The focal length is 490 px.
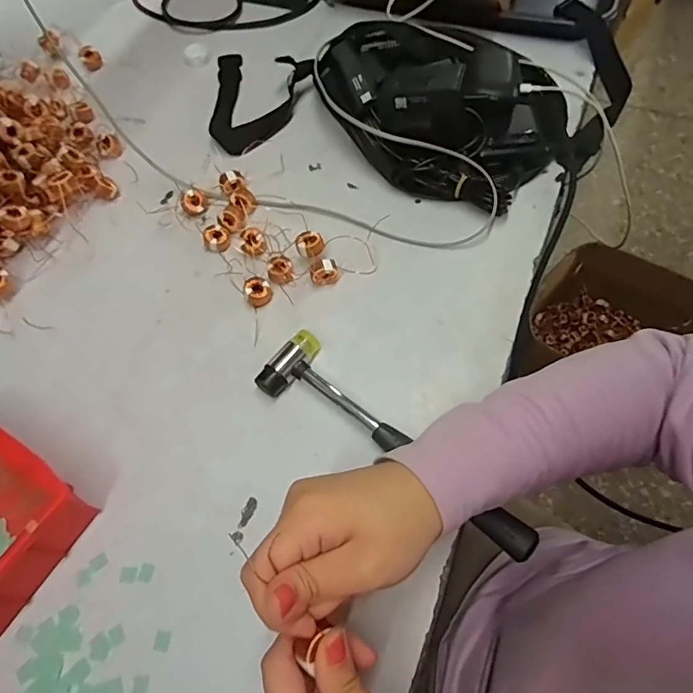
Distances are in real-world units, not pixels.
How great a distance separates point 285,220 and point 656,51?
1.790 m

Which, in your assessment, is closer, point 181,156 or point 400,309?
point 400,309

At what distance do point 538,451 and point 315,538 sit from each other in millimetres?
139

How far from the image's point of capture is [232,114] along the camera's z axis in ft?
1.841

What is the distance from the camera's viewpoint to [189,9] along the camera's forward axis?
659 millimetres

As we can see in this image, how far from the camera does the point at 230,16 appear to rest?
2.145 feet

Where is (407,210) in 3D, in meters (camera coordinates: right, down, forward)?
(0.062, -0.138, 0.495)

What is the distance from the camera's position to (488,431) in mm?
282

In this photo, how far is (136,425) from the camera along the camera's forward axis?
0.403 meters

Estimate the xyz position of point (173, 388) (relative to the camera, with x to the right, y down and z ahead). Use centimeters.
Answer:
(-14.8, 3.6, 41.6)

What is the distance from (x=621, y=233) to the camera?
130.2 centimetres

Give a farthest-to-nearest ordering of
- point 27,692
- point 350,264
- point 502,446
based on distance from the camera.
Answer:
1. point 350,264
2. point 27,692
3. point 502,446

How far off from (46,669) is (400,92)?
535 millimetres

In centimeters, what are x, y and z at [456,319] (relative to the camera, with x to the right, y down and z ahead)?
(9.6, -2.4, 42.5)

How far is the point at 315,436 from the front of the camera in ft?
1.270

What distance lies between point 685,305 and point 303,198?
82.2 centimetres

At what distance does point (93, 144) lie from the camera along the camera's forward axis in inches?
20.89

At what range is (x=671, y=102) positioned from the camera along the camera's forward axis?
1.567m

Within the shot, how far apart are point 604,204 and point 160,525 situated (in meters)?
1.417

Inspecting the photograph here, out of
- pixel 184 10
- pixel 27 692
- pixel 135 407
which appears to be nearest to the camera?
pixel 27 692

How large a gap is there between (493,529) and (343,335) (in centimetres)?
19.6

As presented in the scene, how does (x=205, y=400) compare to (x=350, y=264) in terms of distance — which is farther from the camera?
(x=350, y=264)

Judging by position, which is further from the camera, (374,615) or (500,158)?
(500,158)
